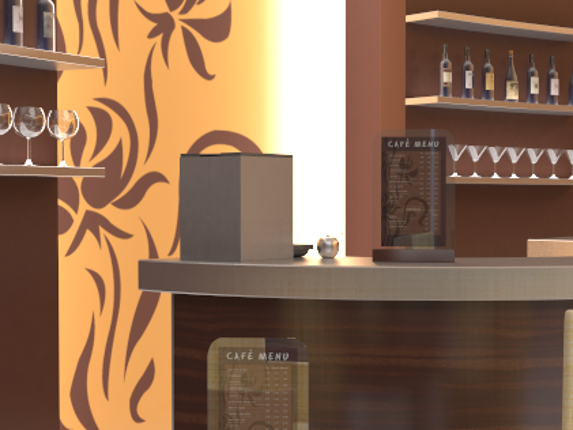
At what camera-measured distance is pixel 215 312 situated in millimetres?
3791

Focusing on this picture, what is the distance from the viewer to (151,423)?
6283 millimetres

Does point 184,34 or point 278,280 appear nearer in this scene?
point 278,280

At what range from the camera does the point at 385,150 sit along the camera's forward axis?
3.76 m

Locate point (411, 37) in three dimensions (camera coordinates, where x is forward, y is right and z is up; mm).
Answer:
(6520, 677, 962)

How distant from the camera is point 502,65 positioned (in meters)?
6.91

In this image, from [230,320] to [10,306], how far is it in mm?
1321

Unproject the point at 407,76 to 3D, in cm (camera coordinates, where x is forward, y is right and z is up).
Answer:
(651, 65, 75)

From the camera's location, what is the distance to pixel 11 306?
4.76 metres

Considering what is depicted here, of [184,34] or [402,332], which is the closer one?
[402,332]

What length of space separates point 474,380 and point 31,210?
2075mm

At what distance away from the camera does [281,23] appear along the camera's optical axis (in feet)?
22.6

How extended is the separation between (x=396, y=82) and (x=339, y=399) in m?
3.24

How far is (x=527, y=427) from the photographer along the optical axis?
11.6ft

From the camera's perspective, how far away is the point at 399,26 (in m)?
6.53

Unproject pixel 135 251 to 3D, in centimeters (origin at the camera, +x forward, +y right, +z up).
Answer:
(620, -75, -18)

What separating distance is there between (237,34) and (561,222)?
7.31ft

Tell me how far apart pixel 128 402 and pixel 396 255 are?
9.17ft

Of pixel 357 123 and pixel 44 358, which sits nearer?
pixel 44 358

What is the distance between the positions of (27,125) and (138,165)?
1621 millimetres

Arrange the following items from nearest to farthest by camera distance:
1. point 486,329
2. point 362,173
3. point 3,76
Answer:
point 486,329 → point 3,76 → point 362,173

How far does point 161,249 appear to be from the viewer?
249 inches

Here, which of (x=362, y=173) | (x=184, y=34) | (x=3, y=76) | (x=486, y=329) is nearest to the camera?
(x=486, y=329)
